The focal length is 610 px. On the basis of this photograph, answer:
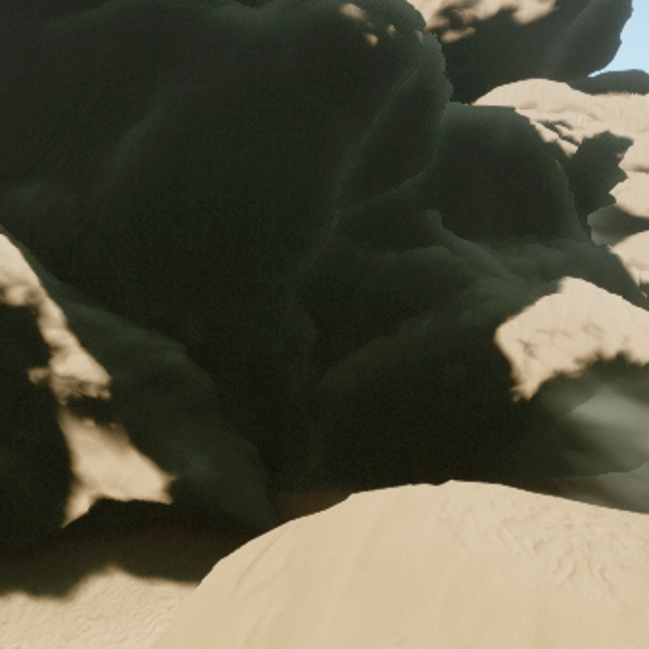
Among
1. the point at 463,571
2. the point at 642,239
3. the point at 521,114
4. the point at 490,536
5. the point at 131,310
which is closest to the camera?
the point at 463,571

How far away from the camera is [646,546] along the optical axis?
10.0m

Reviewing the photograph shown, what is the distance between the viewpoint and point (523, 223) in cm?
4929

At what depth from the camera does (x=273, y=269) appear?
34.1 metres

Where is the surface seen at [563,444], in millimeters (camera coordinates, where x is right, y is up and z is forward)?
(10930, -5575, 31137)

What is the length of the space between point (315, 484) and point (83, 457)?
11.2 metres

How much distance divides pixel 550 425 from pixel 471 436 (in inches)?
148

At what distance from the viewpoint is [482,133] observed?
4594cm

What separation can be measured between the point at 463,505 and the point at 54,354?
65.3 ft

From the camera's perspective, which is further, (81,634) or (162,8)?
(162,8)

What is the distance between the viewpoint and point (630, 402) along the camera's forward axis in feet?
102

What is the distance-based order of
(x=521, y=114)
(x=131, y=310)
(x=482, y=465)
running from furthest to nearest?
(x=521, y=114) > (x=131, y=310) > (x=482, y=465)

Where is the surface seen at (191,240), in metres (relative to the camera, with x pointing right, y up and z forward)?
(-7.48, 4.64, 33.17)

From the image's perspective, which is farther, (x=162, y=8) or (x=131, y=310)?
(x=162, y=8)

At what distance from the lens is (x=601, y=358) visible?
29.1m

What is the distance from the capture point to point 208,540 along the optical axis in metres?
25.5

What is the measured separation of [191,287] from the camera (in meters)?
33.7

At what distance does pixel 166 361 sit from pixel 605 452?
20586 mm

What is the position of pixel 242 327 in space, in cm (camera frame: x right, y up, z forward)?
(-453, -13, 3291)

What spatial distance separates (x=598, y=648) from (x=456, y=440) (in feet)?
71.6

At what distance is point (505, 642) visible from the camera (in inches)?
305

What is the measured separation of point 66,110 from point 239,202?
543 inches

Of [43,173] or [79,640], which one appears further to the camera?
[43,173]
